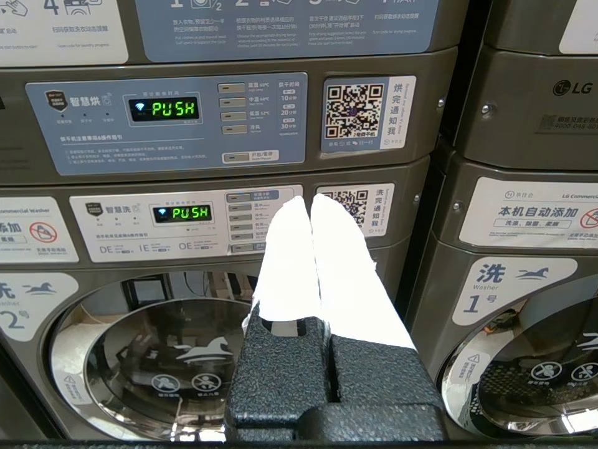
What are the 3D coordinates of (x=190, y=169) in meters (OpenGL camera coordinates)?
(-0.123, 0.062, -0.448)

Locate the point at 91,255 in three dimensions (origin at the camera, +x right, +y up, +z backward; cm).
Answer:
(-26.9, -4.0, -50.8)

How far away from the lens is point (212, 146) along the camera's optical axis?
0.436 metres

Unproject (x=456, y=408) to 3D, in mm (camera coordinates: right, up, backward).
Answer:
(306, -358, -801)

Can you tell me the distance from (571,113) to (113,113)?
48.4 centimetres

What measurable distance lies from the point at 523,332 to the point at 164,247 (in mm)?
596

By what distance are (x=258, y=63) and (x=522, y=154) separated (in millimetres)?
320

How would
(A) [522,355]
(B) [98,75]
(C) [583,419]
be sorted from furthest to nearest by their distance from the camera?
(C) [583,419]
(A) [522,355]
(B) [98,75]

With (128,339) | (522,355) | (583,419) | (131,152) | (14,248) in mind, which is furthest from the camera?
(583,419)

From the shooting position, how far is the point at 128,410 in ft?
2.440

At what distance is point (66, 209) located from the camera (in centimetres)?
46.4

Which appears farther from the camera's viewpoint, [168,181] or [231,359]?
[231,359]

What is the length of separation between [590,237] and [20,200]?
0.720m

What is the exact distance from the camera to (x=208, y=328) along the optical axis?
64.7 cm

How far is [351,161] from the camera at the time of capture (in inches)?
18.81

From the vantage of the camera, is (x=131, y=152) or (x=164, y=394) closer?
(x=131, y=152)

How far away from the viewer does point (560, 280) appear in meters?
0.608

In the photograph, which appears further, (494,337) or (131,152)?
(494,337)

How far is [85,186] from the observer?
1.473ft

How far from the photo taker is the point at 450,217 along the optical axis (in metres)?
0.560

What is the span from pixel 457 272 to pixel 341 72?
34.7cm

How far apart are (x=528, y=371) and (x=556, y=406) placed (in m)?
0.152

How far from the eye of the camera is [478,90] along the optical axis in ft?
1.524
